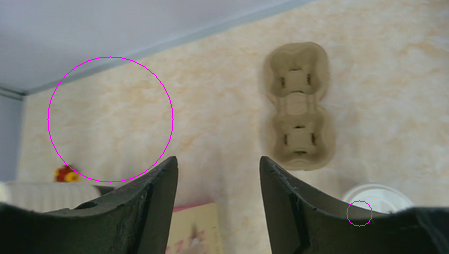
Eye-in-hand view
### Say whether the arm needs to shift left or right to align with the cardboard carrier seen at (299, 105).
Right.

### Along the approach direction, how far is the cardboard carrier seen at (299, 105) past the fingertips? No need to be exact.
Approx. 189 mm.

